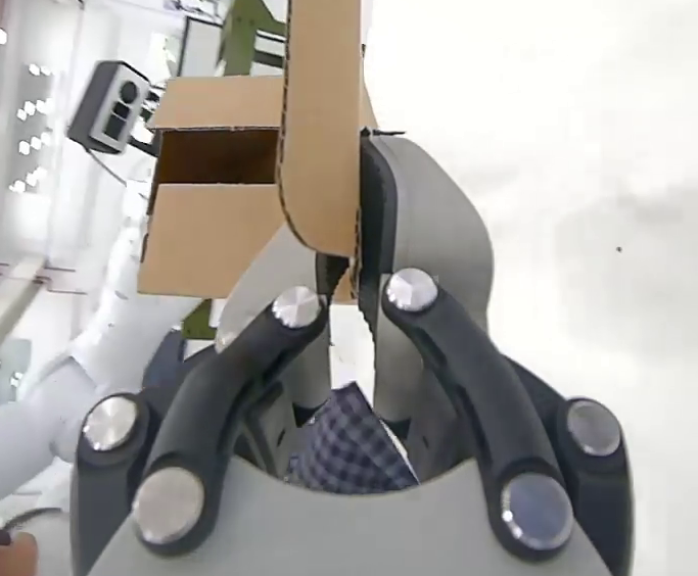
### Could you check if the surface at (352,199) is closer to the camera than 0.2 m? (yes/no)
yes

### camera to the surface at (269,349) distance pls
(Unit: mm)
84 mm from the camera.

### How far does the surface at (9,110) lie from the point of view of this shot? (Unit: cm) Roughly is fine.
I'd say 549 cm.

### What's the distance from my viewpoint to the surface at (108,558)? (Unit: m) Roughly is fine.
0.06 m.

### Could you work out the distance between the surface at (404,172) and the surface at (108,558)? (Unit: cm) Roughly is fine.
The distance is about 8 cm.

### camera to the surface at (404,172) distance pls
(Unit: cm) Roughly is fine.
Around 10 cm.

